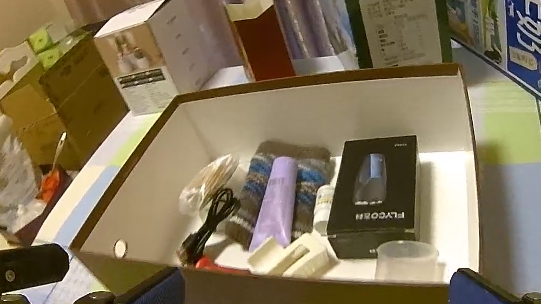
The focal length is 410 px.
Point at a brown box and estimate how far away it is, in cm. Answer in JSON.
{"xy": [76, 96], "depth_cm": 115.3}
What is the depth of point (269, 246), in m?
0.370
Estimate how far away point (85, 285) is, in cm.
43.7
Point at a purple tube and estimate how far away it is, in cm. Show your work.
Pixel: (274, 221)
Opposite edges: (261, 202), (293, 210)
Size in pixels = sqrt((293 - 261)^2 + (210 - 202)^2) = 33 px
Actual size: about 3.5 cm
Depth = focal length * actual size / size in pixels = 410 * 3.5 / 33 = 43.5 cm
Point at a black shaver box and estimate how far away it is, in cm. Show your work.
Pixel: (373, 209)
Opposite edges: (332, 196), (417, 197)
Size in pixels = sqrt((417 - 332)^2 + (197 - 196)^2) = 85 px
Actual size: about 8.0 cm
Depth = focal length * actual size / size in pixels = 410 * 8.0 / 85 = 38.6 cm
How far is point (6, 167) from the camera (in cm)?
99.5
